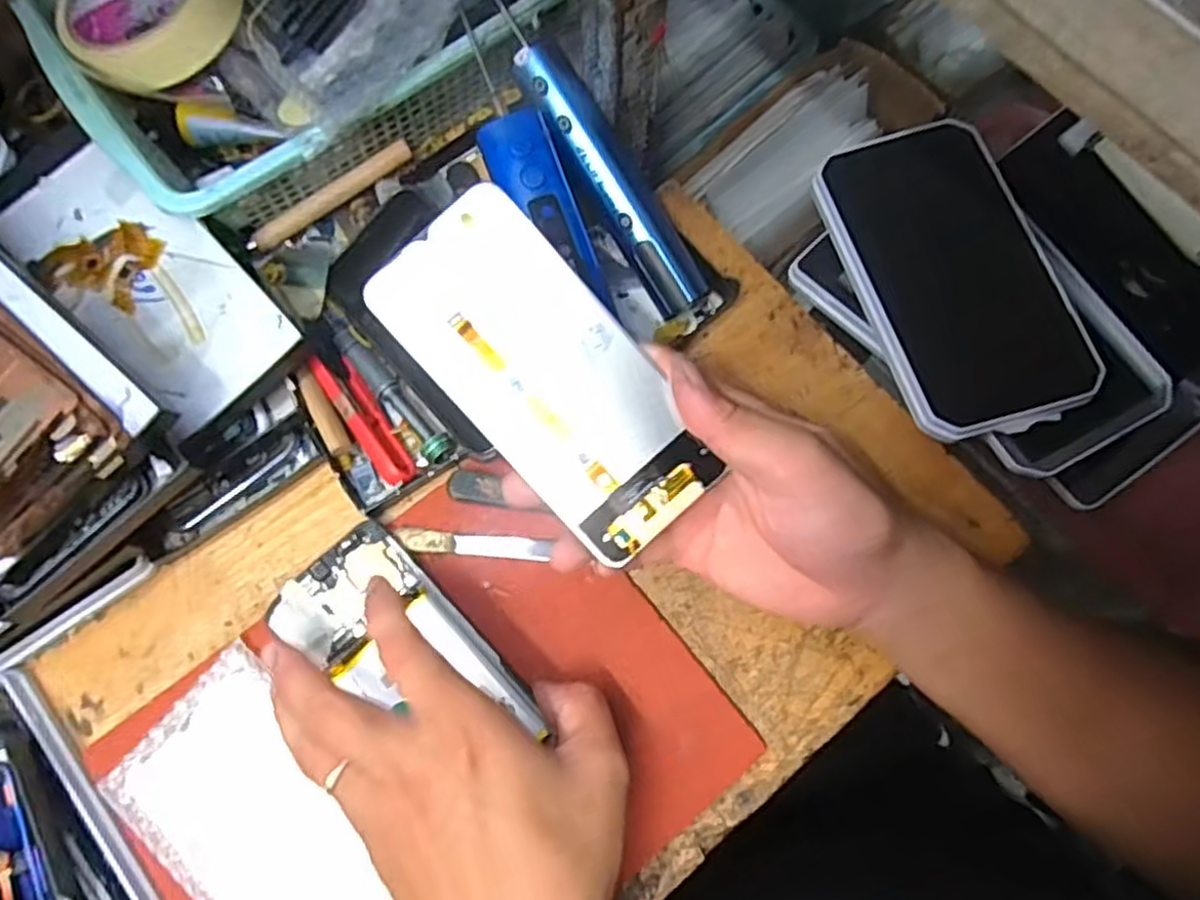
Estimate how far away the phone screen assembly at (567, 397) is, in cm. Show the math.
Edge pixels: (421, 235), (678, 516)
Physical size parallel to the image plane ≈ 15.9 cm
Size in pixels = √((678 - 421)² + (516 - 235)²) = 381 px
Focal length ≈ 730 px
Depth = focal length × physical size / size in pixels = 730 × 15.9 / 381 = 30.5 cm
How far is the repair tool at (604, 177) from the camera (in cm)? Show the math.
Edge pixels: (526, 42), (692, 311)
Physical size parallel to the image plane ≈ 16.9 cm
Size in pixels = √((692 - 526)² + (311 - 42)²) = 316 px
Depth = focal length × physical size / size in pixels = 730 × 16.9 / 316 = 39.0 cm
